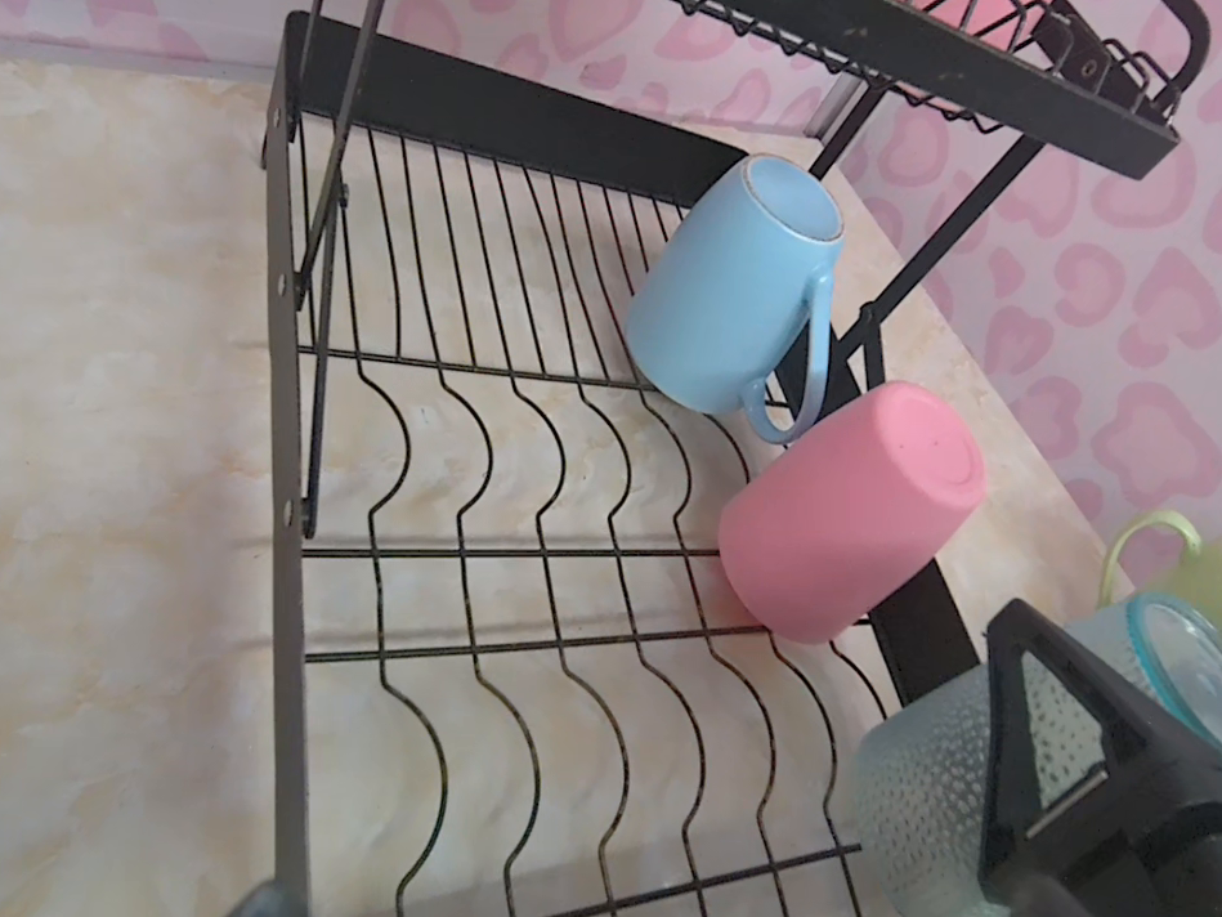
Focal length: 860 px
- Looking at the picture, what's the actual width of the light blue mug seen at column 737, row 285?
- 87 mm
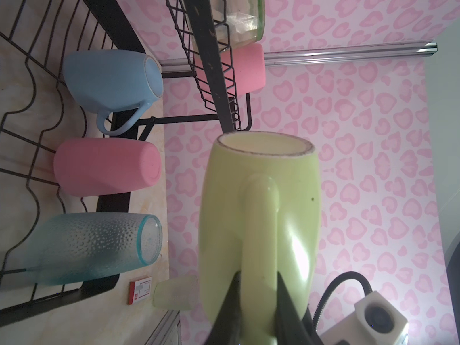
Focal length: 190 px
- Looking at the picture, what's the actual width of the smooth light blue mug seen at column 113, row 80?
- 117 mm
